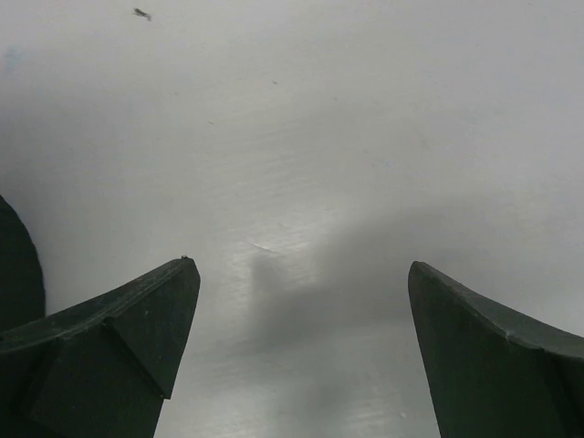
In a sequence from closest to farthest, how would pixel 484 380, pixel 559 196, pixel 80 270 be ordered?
pixel 484 380 < pixel 559 196 < pixel 80 270

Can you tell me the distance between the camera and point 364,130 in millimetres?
219

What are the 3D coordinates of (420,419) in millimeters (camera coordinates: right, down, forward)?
(66, 103, 199)

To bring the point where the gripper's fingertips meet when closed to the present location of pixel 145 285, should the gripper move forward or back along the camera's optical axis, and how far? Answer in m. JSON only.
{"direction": "back", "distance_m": 0.035}

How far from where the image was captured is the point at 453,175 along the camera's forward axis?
0.211 metres

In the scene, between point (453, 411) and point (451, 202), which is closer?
point (453, 411)

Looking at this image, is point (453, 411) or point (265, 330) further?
point (265, 330)

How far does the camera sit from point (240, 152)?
0.742 feet

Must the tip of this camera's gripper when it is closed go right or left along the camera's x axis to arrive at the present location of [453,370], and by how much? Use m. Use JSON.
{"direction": "right", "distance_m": 0.037}

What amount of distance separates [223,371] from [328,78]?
0.566ft

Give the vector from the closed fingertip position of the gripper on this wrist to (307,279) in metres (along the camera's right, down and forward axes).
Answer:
(0.005, 0.014, 0.064)

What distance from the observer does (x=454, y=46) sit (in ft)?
0.720

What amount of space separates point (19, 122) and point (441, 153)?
0.248 m

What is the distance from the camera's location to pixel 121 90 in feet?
0.785

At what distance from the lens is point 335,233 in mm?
215

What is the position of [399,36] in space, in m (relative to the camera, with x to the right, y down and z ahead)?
(0.061, -0.104, 0.224)

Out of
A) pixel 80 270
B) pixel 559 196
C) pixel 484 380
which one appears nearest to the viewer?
pixel 484 380

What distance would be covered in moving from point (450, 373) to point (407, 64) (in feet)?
0.585

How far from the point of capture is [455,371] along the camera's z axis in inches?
3.76

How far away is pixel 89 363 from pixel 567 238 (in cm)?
22.2

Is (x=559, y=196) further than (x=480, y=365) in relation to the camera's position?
Yes

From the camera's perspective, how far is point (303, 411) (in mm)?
206

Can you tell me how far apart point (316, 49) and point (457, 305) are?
0.593ft

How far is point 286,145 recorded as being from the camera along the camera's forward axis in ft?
0.734

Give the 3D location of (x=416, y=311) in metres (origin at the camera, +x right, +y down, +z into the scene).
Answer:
(0.043, 0.032, 0.135)

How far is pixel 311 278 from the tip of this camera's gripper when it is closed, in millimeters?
66

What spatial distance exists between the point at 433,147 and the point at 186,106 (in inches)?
5.62
